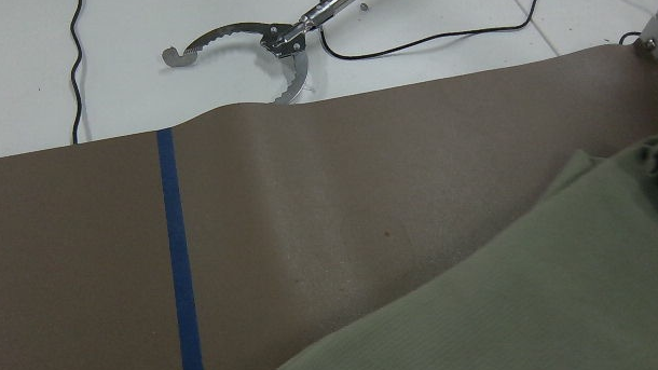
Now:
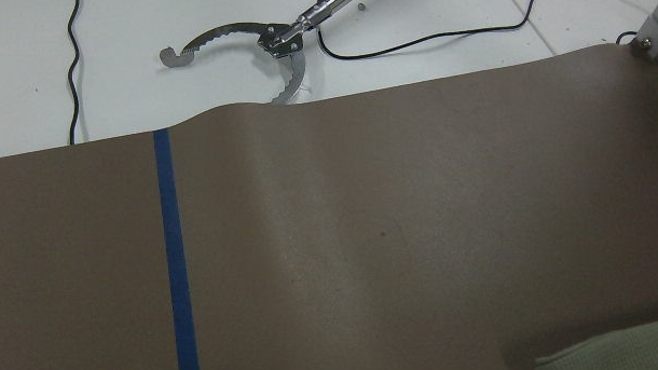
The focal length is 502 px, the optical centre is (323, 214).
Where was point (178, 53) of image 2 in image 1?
[181, 53]
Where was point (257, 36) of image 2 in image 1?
[260, 36]
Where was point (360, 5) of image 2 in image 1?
[363, 6]
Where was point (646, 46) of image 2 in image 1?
[650, 47]
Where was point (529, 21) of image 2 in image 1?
[532, 21]
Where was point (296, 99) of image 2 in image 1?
[298, 99]
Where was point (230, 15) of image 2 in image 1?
[232, 15]
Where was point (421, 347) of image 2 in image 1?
[425, 348]
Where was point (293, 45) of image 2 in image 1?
[296, 45]
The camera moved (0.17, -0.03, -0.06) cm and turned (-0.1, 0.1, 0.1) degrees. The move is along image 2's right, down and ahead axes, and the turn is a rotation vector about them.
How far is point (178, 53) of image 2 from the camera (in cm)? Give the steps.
Match in image 1: (181, 53)
Lens distortion: small
Without the rotation = (181, 53) rotated by (0.1, -0.1, -0.1) degrees = (180, 52)
Disparity in x = 180 - 178 = 2 px, too small to triangulate
Estimated depth: about 54.2 cm
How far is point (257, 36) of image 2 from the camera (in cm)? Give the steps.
Match in image 1: (260, 36)
Lens distortion: small
Without the rotation = (260, 36) rotated by (0.1, -0.1, -0.1) degrees = (259, 35)
Disparity in x = 259 - 257 = 2 px, too small to triangulate
Estimated depth: about 55.4 cm
